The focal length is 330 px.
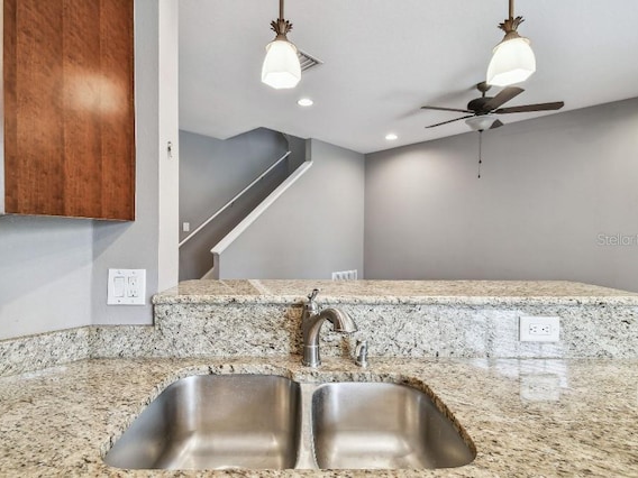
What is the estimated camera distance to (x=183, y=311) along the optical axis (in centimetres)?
105

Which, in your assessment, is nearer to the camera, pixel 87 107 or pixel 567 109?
pixel 87 107

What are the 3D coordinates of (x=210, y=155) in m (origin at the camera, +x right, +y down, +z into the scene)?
(-1.57, -1.21, 4.70)

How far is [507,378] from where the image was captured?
3.06 feet

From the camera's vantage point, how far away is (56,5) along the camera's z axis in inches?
29.4

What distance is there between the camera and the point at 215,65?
2.64m

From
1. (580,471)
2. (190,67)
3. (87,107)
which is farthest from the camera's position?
(190,67)

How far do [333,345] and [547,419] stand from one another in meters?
0.56

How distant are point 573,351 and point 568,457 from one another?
0.61 metres

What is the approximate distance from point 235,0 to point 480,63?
6.30 ft

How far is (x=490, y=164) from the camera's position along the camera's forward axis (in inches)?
176

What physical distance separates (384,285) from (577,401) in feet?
2.13

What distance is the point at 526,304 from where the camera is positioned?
3.53 ft

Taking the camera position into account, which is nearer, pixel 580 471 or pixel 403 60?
pixel 580 471

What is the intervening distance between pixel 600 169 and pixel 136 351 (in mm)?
4614

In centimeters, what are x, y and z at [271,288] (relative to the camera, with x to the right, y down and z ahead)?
(-18, 18, 121)

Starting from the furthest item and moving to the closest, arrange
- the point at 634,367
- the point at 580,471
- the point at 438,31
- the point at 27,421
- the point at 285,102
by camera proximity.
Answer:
1. the point at 285,102
2. the point at 438,31
3. the point at 634,367
4. the point at 27,421
5. the point at 580,471

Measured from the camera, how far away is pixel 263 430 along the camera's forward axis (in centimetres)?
97

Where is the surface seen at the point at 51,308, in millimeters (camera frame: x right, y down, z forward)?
(-814, 210, 968)

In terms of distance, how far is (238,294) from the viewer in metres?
1.08

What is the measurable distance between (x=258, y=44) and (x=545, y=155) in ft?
11.7

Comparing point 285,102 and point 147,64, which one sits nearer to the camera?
point 147,64

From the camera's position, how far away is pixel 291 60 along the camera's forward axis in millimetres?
1153
